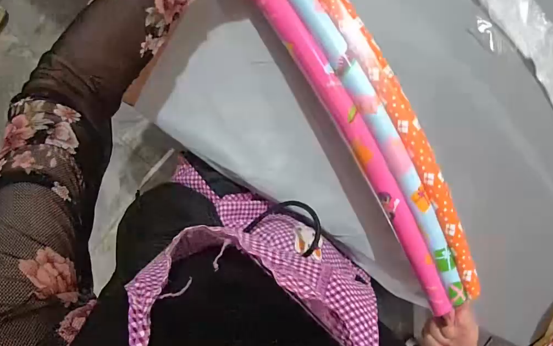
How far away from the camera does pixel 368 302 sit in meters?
0.273

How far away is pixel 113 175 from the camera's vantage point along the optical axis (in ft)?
2.729

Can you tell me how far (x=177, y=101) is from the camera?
39.9 cm

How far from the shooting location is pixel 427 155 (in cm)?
34.7

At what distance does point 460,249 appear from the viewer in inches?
13.65

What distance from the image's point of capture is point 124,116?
2.754 feet

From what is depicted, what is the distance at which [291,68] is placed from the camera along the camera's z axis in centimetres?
38.3

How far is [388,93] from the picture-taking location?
349mm

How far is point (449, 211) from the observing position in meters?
0.346

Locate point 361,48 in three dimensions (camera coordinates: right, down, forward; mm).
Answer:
(92, -141, 351)
